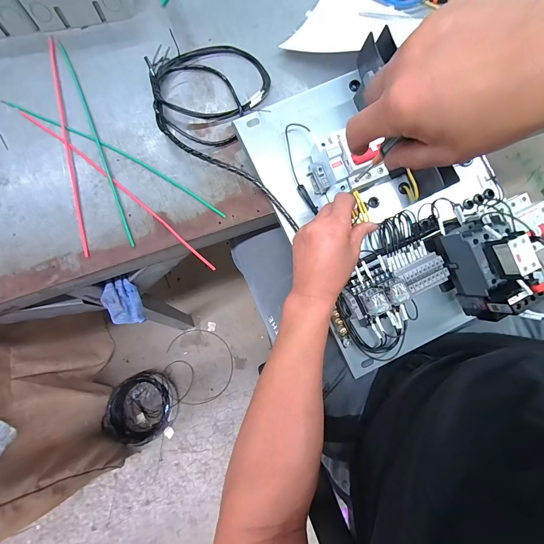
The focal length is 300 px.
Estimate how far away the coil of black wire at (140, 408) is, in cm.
90.5
